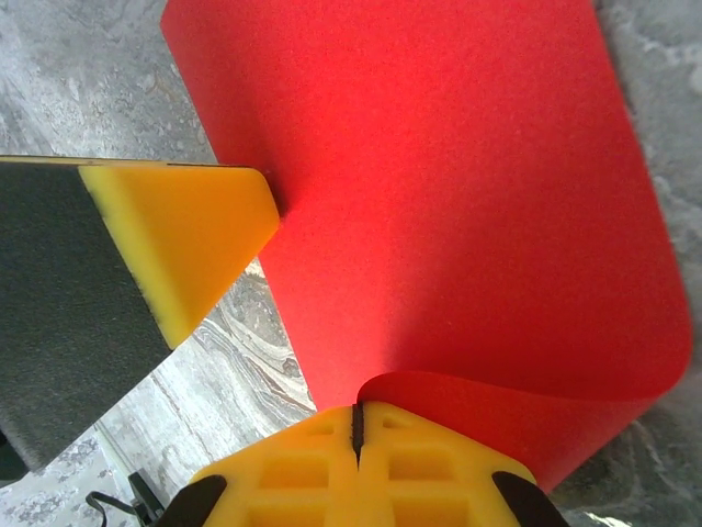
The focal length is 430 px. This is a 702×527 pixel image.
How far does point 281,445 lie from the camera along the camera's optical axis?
2.85 inches

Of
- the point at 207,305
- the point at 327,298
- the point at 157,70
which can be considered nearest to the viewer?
the point at 207,305

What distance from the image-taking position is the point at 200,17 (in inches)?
4.07

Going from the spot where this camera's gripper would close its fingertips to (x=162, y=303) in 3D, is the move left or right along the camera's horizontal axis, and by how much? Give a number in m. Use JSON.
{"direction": "left", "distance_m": 0.035}

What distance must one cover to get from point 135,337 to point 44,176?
29 millimetres

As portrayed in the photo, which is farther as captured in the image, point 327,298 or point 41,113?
point 41,113

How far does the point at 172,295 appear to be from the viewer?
3.02 inches

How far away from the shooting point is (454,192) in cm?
7.0

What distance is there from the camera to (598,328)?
6.1 cm

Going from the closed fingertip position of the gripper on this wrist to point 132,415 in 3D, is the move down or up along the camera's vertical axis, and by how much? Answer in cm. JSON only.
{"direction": "down", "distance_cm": 9.6}

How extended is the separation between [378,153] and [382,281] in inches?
1.03

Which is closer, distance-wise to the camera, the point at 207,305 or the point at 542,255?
the point at 542,255

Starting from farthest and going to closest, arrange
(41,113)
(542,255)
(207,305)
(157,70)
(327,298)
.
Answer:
(41,113)
(157,70)
(327,298)
(207,305)
(542,255)

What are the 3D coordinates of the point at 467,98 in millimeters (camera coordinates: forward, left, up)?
(63, -17, 24)

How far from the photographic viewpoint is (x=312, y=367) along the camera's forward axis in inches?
4.74

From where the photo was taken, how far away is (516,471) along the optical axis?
0.206 ft

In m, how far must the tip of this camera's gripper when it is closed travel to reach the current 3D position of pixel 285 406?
0.057

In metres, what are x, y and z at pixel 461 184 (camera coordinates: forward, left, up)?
(0.069, -0.017, 0.013)

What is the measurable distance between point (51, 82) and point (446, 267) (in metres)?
0.236

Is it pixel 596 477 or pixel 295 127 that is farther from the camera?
pixel 295 127

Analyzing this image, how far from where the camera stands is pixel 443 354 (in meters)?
0.083

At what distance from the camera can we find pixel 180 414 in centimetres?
24.9

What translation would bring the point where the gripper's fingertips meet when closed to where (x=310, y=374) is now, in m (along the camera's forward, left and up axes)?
(0.029, 0.013, 0.004)

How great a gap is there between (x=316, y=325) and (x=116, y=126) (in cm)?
12.5

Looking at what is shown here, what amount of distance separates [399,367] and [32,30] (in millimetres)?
241

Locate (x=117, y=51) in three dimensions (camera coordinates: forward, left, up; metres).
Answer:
(0.145, 0.080, 0.073)
